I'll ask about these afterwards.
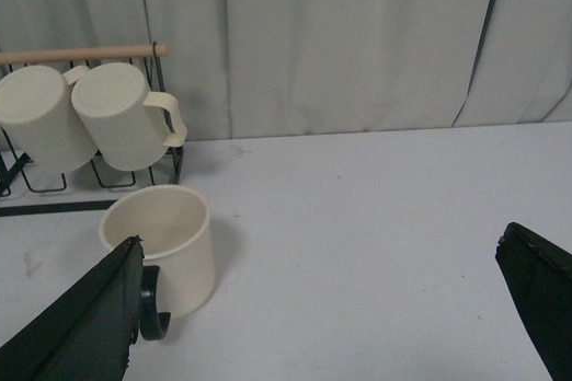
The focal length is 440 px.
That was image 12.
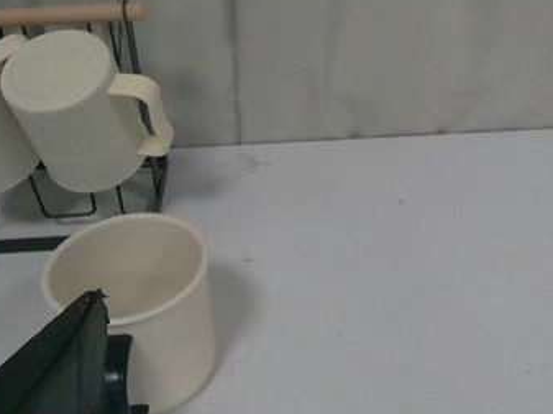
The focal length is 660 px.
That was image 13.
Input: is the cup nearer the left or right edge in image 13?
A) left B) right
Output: A) left
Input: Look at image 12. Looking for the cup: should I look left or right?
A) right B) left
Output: B) left
